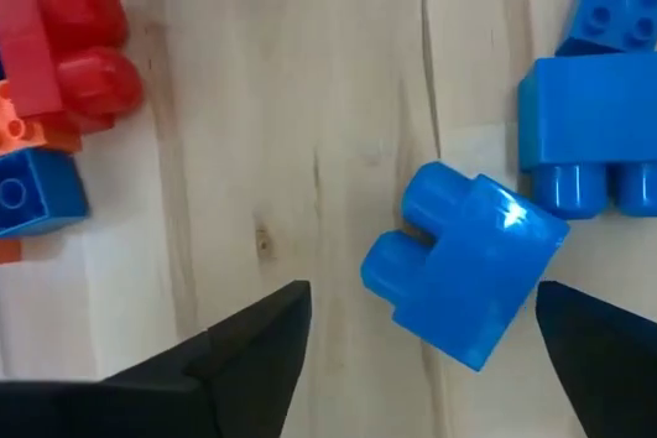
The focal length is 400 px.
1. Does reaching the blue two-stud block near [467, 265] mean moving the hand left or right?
Aligning the TCP with the blue two-stud block near [467, 265] requires a shift to the right.
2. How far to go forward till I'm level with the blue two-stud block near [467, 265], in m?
Counting only the direction the gripper points, the blue two-stud block near [467, 265] is ahead of the jaw tips by 0.035 m.
